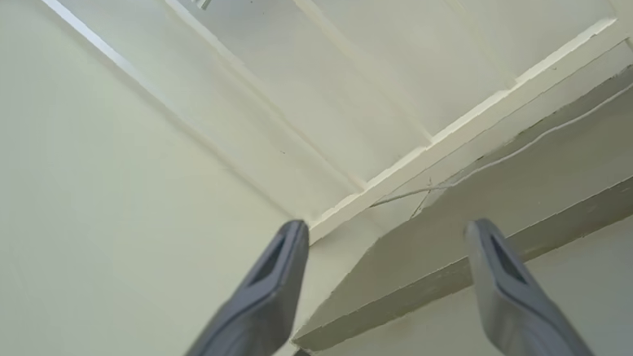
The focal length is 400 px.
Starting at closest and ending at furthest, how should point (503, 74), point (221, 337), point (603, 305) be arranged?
1. point (221, 337)
2. point (603, 305)
3. point (503, 74)

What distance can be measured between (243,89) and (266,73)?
0.290 ft

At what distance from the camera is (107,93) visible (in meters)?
0.929

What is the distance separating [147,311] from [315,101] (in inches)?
25.31

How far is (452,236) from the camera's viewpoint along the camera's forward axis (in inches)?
32.56

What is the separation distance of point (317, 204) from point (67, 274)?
56.8 cm

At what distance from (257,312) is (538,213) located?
71.2cm

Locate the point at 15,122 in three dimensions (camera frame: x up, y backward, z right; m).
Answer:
(0.110, -0.880, -0.600)

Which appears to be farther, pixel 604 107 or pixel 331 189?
pixel 331 189

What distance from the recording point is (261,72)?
105.1 cm

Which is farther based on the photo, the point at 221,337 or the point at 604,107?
the point at 604,107

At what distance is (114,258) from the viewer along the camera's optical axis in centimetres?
93.8

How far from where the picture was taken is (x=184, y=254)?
0.979 metres

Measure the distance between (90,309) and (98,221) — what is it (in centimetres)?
19.7

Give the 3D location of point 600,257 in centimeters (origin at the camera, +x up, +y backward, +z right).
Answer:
(-12.9, -58.0, 45.8)

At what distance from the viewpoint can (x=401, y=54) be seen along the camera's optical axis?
93.6cm

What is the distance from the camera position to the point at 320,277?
1078 mm

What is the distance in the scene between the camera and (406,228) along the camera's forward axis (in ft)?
3.360

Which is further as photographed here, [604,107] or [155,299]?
[155,299]

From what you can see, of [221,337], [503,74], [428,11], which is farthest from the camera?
[428,11]

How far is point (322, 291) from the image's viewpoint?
1.082 m

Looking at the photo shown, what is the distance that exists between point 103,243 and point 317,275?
500 millimetres

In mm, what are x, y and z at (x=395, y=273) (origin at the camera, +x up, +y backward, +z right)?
(-221, -898, 183)
